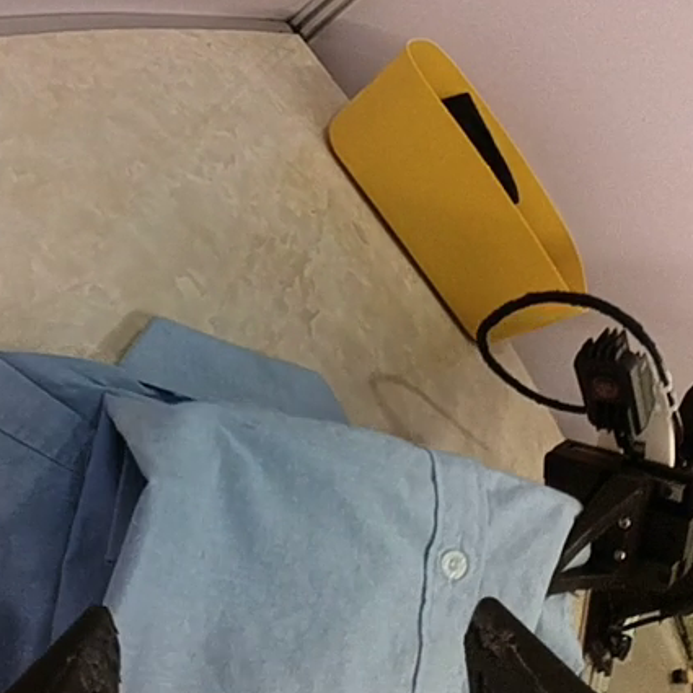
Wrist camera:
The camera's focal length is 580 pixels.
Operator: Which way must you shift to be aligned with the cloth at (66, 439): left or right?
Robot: Left, no doubt.
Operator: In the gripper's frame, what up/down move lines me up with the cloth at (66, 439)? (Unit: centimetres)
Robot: It's 4.6 centimeters down in the gripper's frame.
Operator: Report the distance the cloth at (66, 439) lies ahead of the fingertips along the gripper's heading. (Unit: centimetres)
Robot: Still 12.3 centimeters.
